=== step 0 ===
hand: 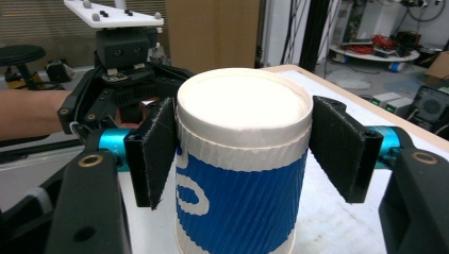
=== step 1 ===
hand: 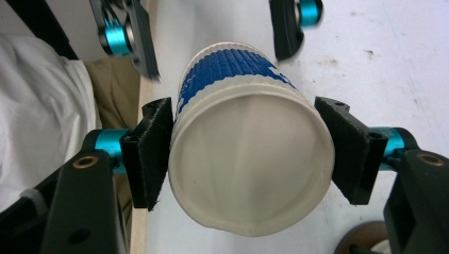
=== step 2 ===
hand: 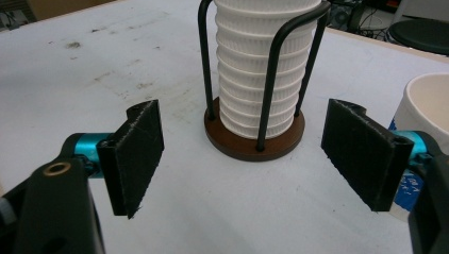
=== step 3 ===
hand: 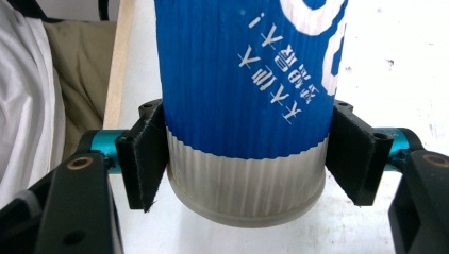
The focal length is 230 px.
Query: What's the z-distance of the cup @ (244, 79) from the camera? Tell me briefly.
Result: The camera is 0.07 m from the cup @ (244, 79).
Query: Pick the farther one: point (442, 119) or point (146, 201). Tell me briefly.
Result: The farther one is point (442, 119).
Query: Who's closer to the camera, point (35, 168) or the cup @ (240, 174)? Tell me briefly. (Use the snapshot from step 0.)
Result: The cup @ (240, 174).
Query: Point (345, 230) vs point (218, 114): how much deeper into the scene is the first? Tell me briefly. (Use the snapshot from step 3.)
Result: Close to 0.12 m.
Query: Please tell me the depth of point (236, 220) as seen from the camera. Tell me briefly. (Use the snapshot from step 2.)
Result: It's 0.18 m away.
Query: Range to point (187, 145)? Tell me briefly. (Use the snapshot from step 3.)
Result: Around 0.08 m.
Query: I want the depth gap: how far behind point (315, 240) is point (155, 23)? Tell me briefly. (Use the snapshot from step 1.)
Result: Roughly 0.07 m.
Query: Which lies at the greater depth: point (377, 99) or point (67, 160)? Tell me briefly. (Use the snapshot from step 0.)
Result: The more distant is point (377, 99).
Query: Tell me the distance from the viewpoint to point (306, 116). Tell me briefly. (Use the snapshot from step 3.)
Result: Maybe 0.07 m.
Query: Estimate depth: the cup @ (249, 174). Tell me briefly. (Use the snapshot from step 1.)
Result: Roughly 0.08 m.
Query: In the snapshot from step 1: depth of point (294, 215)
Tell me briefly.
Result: 0.09 m or so.
